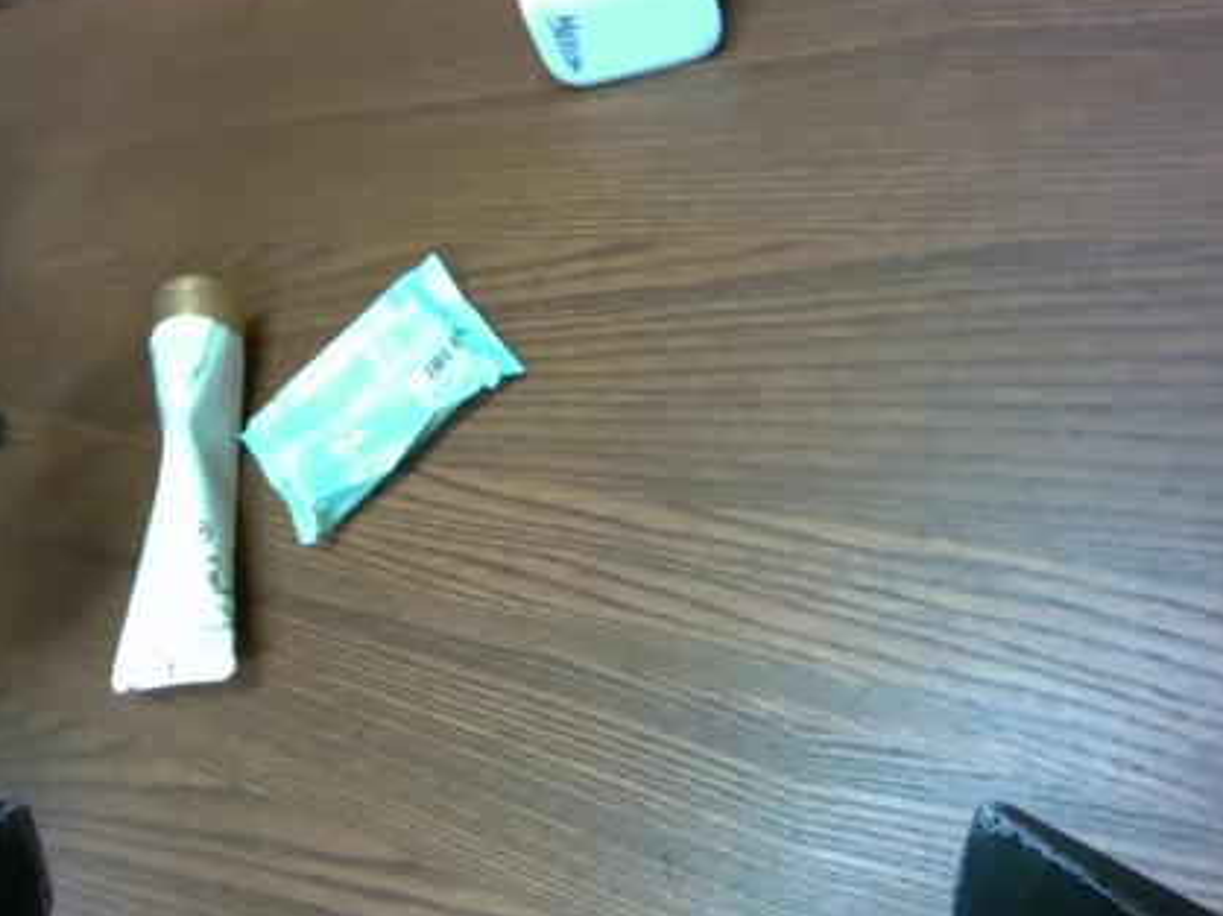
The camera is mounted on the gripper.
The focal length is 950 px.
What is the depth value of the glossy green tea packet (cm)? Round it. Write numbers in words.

forty-four centimetres

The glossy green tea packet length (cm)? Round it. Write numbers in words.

twelve centimetres

